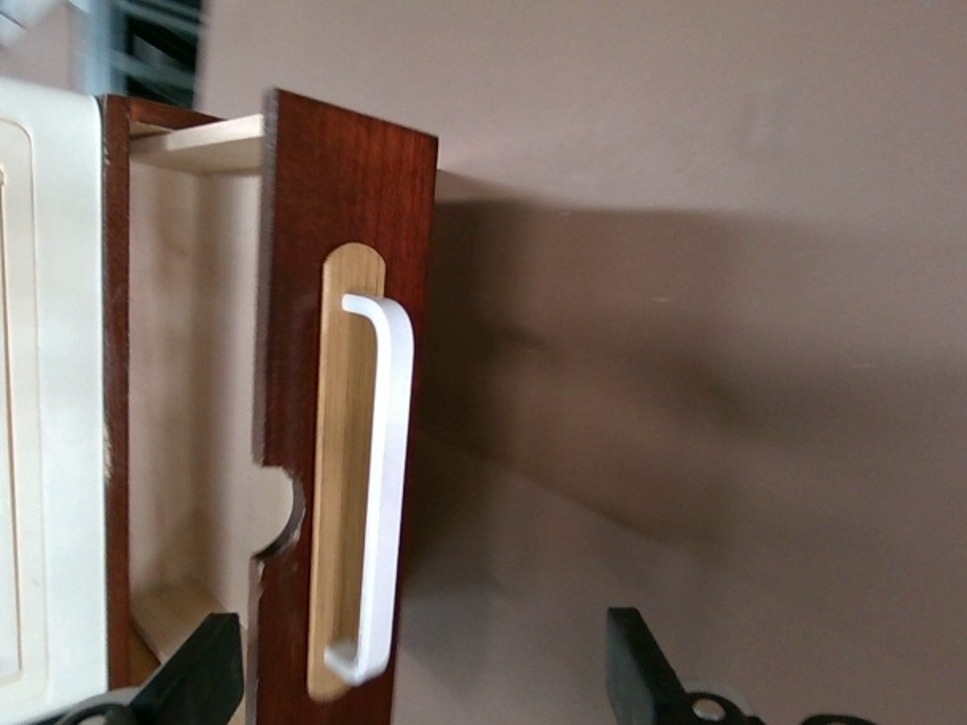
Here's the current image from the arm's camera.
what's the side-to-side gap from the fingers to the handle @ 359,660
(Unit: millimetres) Left 28 millimetres
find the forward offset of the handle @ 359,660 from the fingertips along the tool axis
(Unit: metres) 0.065 metres
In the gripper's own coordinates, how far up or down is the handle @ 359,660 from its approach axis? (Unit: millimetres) Down 63 millimetres
